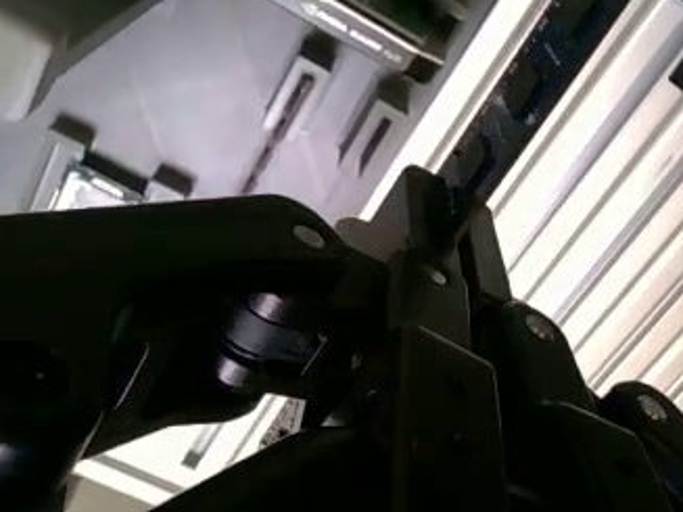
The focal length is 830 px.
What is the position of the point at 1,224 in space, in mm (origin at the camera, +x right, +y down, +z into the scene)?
(-35, -3, 88)

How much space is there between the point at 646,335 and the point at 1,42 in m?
0.32

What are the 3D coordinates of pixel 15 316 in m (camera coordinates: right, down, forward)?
(-0.030, 0.006, 0.078)

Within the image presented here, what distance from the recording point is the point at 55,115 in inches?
14.35

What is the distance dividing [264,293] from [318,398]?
1.8cm

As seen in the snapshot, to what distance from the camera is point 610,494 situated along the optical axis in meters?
0.08

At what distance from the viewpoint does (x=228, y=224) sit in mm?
105

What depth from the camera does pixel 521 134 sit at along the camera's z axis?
0.466 feet

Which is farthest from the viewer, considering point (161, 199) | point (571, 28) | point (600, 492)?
point (161, 199)

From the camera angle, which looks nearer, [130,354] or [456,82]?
[130,354]

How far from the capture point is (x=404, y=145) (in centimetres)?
36.6

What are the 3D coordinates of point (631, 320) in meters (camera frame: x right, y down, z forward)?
(0.145, 0.032, 0.402)

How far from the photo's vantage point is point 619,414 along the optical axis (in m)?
0.11

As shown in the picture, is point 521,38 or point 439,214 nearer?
point 439,214

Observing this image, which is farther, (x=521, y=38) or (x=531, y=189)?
(x=531, y=189)

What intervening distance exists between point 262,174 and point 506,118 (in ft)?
0.77

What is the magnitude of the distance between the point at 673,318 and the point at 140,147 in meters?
0.27

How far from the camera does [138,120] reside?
1.193 feet

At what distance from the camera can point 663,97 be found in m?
0.35

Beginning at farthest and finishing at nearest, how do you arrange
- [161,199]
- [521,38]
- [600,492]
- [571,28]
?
[161,199] → [521,38] → [571,28] → [600,492]

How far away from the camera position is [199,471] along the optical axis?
0.47 metres

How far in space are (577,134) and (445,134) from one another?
0.191 ft
